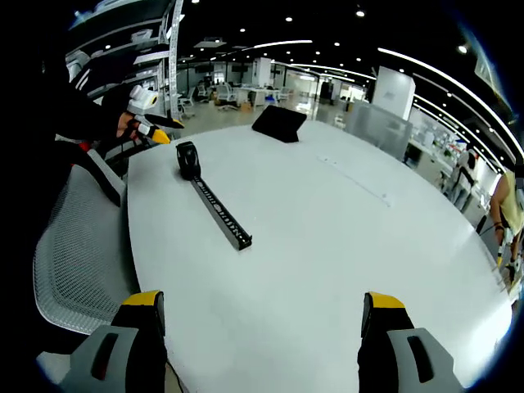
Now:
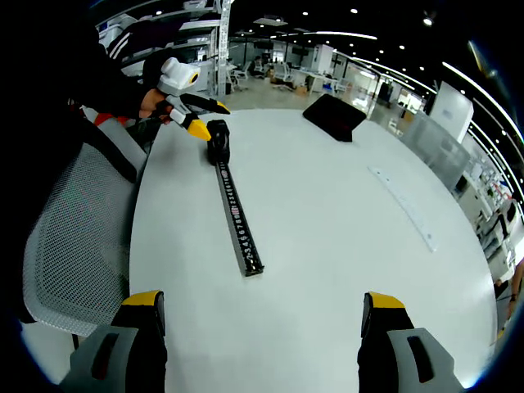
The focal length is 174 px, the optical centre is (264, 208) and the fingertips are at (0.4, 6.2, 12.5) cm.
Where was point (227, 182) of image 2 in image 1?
[204, 189]
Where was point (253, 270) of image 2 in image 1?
[244, 243]
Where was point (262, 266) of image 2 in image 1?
[250, 238]
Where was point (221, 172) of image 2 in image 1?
[197, 183]
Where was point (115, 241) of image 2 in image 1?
[115, 252]
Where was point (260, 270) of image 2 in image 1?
[250, 242]
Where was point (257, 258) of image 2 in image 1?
[244, 233]
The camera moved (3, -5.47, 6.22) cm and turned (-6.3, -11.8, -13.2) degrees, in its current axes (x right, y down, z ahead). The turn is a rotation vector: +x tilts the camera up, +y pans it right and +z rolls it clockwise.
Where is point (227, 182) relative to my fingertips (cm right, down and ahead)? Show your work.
Same point in image 1: (204, 189)
Lens distortion: too large to triangulate
Depth by eye ≈ 31.4 cm
Right of the camera ≈ -6.8 cm
Down from the camera ≈ -4.9 cm
From the fingertips = (right, down, depth) - fingertips = (-6.8, -4.9, 31.4) - (0.4, 6.2, 12.5) = (-7.2, -11.1, 18.9) cm
Would the fingertips close on that exact spot? no
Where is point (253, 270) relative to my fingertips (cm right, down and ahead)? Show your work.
Same point in image 1: (244, 243)
Lens distortion: small
Without the rotation = (244, 243) rotated by (6.3, 11.8, 13.2) degrees = (275, 222)
Disparity in y = 222 - 270 = -48 px
Pixels from centre = 222 - 208 = 14 px
Depth = (focal length × move down - pixels from centre × move ahead) / disparity = (174 × (-5.47) - 14 × 6.22) / (-48) = (-951.78 - 87.08) / (-48) = -1038.86 / (-48) = 21.6 cm
Right of the camera ≈ -1.4 cm
Down from the camera ≈ 8.1 cm
From the fingertips = (right, down, depth) - fingertips = (-1.4, 8.1, 21.6) - (0.4, 6.2, 12.5) = (-1.8, 1.9, 9.1) cm
Would the fingertips close on that exact spot? no
